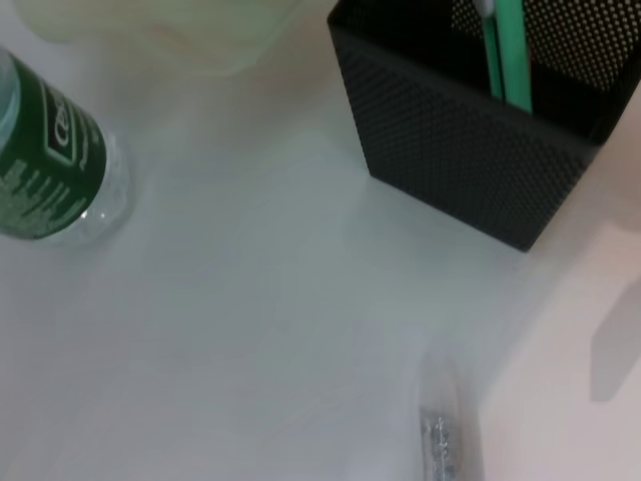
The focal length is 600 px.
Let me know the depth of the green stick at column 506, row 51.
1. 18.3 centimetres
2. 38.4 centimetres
1

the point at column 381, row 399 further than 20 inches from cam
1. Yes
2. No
2

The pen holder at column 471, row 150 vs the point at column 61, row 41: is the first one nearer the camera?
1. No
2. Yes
2

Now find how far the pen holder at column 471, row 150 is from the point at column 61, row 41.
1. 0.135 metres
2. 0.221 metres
2

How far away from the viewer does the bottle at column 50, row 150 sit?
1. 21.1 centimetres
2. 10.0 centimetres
1

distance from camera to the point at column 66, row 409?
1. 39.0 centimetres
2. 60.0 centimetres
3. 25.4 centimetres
3

